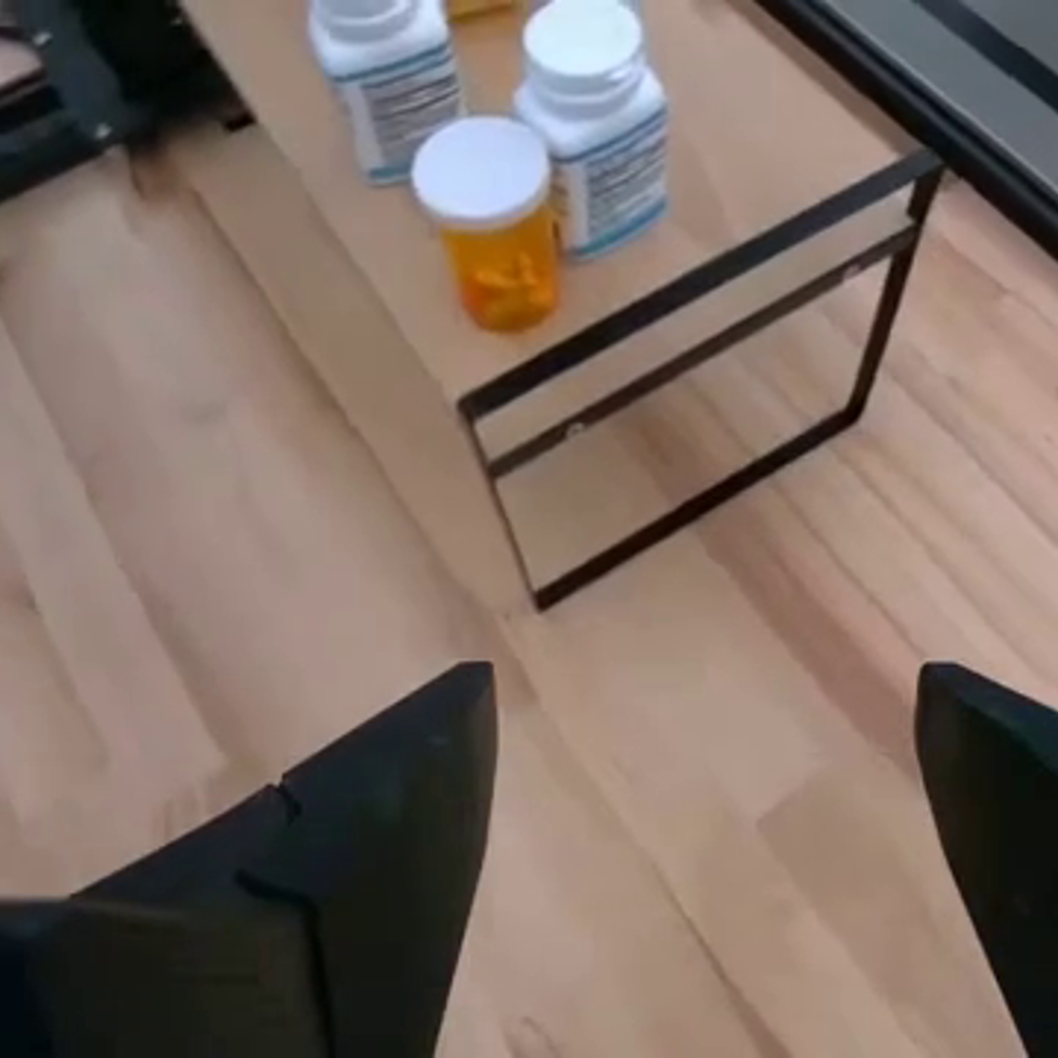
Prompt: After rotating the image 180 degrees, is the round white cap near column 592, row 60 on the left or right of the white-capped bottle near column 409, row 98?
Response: Left.

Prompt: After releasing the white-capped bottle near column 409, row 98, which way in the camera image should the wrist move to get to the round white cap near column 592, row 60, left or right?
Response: Right.

